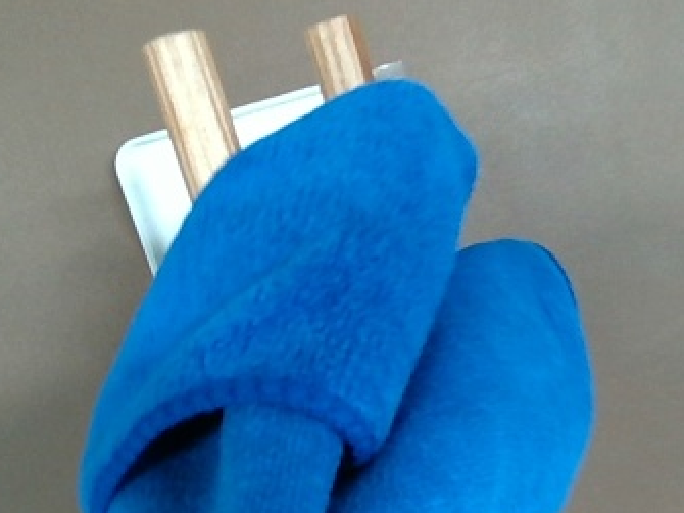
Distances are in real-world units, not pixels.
(1) Kindly provide the distance between the spot at pixel column 164, row 213 and the spot at pixel column 552, row 381.
Solution: 19.1 centimetres.
(2) Work out how much farther the spot at pixel column 164, row 213 lies from the camera than the spot at pixel column 552, row 381 does.
Solution: 15.0 centimetres.
(3) please estimate depth for the spot at pixel column 446, row 168
Solution: 15.8 centimetres.
